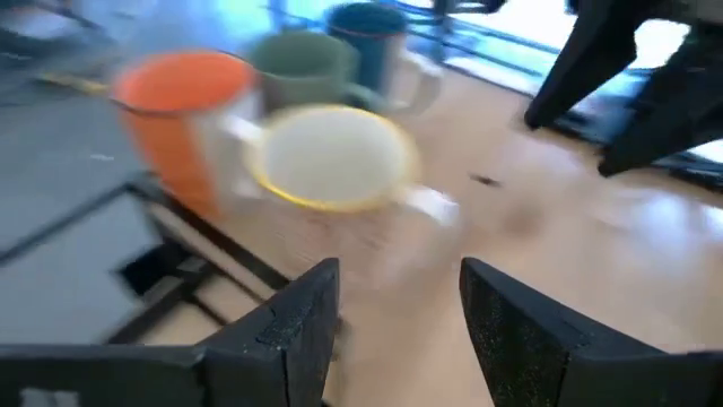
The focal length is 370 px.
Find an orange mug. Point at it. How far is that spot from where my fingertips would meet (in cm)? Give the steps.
Where the fingertips would meet: at (398, 271), depth ≈ 11.0 cm
Orange mug: at (176, 94), depth ≈ 26.0 cm
Forward = object depth - fingertip depth = 26.0 - 11.0 = 15.0 cm
Right of the fingertips ≈ -14.5 cm
Down from the fingertips ≈ -10.0 cm
Total distance = sqrt(forward^2 + right^2 + down^2) = sqrt(15.0^2 + (-14.5)^2 + (-10.0)^2) = 23.1 cm
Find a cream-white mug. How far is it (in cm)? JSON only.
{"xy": [312, 135], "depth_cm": 21.8}
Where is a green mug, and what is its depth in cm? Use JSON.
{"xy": [305, 62], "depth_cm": 32.4}
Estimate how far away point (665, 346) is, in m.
0.397
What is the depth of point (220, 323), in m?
0.381
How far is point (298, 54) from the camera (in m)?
0.321
